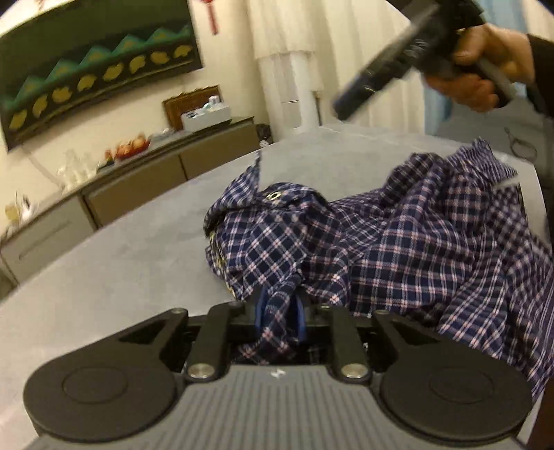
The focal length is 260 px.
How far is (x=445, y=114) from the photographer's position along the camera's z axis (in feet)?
4.104

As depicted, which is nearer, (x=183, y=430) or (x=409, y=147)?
(x=183, y=430)

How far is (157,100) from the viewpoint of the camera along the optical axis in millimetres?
1391

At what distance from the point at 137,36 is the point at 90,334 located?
5.454 ft

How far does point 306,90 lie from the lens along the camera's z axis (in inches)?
64.52

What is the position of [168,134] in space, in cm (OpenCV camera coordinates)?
(-69.0, -63.0, 143.2)

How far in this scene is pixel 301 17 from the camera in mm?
1313

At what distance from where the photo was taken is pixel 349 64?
1447 mm

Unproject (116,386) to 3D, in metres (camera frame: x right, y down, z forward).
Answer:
(-0.041, 0.038, 0.048)

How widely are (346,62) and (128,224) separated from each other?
1714mm

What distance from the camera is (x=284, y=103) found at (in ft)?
5.429

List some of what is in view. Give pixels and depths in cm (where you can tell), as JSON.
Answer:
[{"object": "long low sideboard", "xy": [139, 180], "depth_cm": 118.9}, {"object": "dark painting", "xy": [97, 69], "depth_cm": 97.3}, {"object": "navy plaid shirt", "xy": [398, 242]}, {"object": "grey table", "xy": [121, 260], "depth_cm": 34.5}]

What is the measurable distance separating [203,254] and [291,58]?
5.485ft

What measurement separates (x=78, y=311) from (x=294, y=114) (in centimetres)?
177.2

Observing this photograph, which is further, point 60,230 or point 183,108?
point 183,108

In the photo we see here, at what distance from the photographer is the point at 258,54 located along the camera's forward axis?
1.484 meters

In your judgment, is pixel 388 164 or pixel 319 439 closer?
pixel 319 439

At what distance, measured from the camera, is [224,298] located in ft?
0.815
